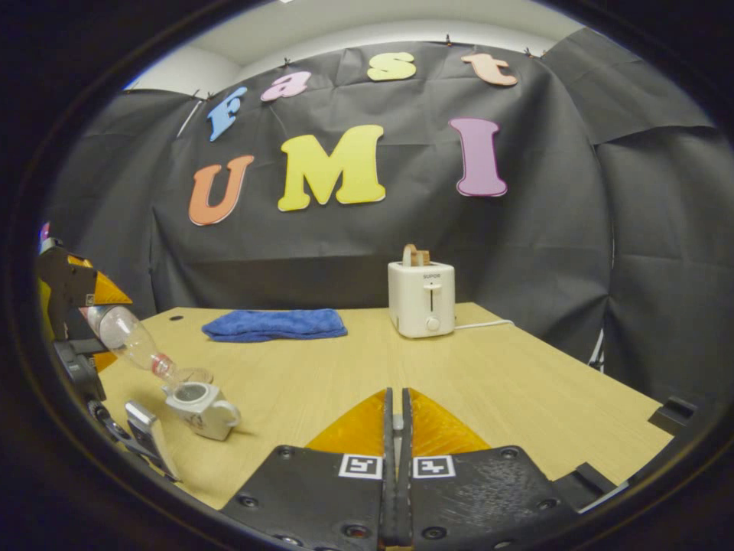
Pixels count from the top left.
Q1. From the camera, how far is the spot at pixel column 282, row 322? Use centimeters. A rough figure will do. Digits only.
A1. 54

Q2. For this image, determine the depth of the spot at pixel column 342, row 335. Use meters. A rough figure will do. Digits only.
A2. 0.52

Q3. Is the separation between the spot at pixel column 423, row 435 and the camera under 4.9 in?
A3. Yep

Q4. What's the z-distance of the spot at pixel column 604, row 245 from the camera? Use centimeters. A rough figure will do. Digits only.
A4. 51

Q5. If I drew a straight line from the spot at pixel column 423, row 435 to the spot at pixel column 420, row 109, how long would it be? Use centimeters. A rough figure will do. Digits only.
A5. 89

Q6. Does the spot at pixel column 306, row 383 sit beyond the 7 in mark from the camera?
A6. Yep

